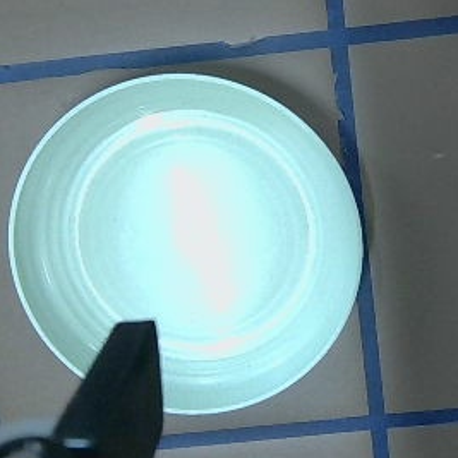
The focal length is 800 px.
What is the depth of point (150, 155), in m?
0.46
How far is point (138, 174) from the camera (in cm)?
45.7
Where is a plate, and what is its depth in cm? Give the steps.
Position in the image: (180, 203)
Endpoints: (23, 175), (351, 306)
Span in the image = sqrt((351 - 23)^2 + (306 - 175)^2) = 353 px
Actual span: about 19.6 cm
Depth = focal length * actual span / span in the image = 800 * 19.6 / 353 = 44.4 cm
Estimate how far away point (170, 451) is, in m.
0.50
